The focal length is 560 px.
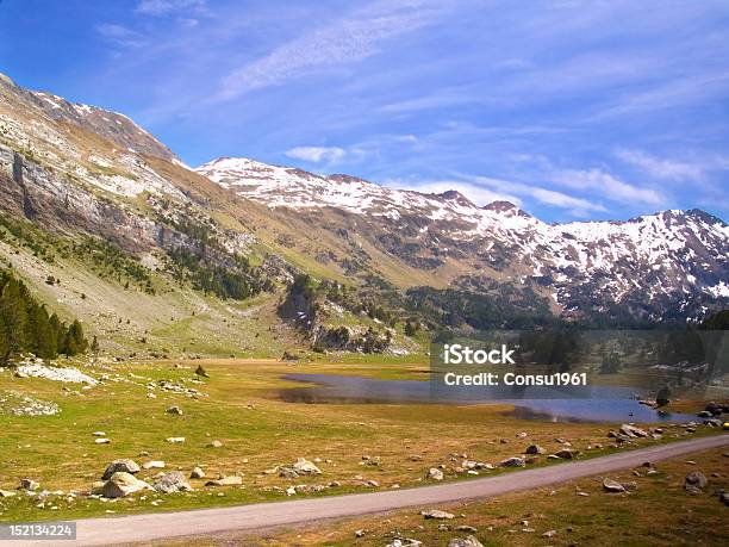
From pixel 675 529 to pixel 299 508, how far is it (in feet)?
66.8

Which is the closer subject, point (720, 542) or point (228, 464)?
point (720, 542)

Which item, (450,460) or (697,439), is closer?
(450,460)

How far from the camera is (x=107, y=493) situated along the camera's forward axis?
109ft

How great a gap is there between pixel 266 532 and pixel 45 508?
1254cm

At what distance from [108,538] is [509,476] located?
30.0 m

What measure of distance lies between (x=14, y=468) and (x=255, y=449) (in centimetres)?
2107

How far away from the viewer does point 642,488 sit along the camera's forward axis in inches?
1497

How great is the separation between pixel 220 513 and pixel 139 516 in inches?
170

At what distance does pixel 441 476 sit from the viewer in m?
43.2

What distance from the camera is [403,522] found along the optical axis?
30188 millimetres

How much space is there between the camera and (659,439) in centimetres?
6375

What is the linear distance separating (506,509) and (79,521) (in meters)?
23.4

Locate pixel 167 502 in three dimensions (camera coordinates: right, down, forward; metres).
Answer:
(-11.75, 13.63, 33.12)

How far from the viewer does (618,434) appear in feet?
210

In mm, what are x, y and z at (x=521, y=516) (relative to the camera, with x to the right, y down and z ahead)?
(8707, 13508, 30906)

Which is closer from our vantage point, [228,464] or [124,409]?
[228,464]

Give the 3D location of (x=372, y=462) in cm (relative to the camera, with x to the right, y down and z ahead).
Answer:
(69, 1692, 4966)

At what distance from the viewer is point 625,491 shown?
36.9 m

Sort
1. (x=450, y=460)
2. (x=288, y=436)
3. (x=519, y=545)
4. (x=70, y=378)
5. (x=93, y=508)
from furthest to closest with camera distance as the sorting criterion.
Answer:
(x=70, y=378)
(x=288, y=436)
(x=450, y=460)
(x=93, y=508)
(x=519, y=545)

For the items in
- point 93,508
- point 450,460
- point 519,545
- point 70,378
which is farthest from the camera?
point 70,378

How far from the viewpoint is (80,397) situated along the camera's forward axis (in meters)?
69.6

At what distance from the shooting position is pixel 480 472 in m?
45.7
